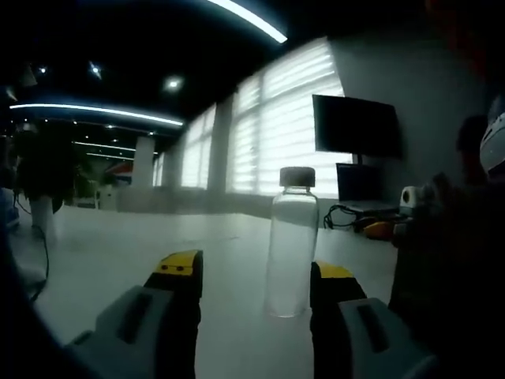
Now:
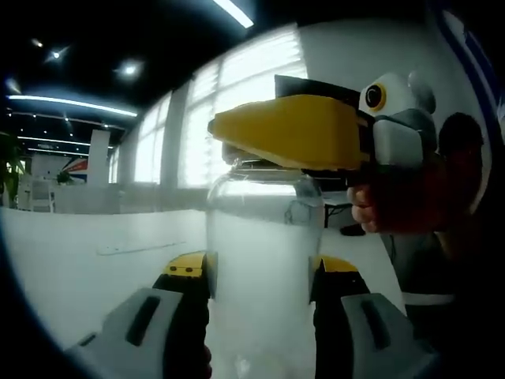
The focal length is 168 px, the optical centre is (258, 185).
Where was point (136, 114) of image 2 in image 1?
[182, 123]
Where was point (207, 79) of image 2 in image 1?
[250, 92]
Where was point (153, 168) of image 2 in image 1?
[200, 174]
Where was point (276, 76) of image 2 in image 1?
[314, 95]
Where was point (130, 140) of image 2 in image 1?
[176, 147]
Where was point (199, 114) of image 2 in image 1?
[244, 126]
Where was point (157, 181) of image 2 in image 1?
[204, 186]
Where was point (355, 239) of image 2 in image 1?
[376, 242]
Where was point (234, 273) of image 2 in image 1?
[283, 231]
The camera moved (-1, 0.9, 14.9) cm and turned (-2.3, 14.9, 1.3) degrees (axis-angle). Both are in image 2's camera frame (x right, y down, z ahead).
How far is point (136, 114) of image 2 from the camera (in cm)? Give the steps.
Same point in image 1: (182, 123)
Lens distortion: too large to triangulate
Estimated depth ≈ 313.6 cm
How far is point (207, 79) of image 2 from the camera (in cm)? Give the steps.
Same point in image 1: (250, 92)
Lens distortion: too large to triangulate
Estimated depth ≈ 202.5 cm
